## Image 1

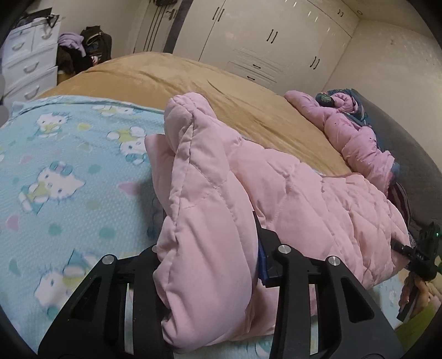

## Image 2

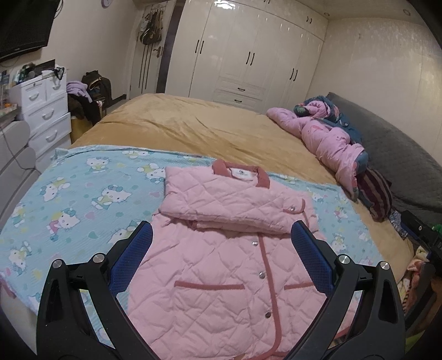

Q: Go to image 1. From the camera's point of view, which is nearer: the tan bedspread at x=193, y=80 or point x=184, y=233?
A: Point x=184, y=233.
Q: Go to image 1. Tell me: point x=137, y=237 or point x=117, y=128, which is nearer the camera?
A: Point x=137, y=237.
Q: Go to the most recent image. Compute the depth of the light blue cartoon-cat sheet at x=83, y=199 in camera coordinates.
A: 38 centimetres.
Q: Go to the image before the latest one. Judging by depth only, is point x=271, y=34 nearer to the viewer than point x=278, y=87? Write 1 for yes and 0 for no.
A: 1
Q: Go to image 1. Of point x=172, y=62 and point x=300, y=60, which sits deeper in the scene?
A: Point x=300, y=60.
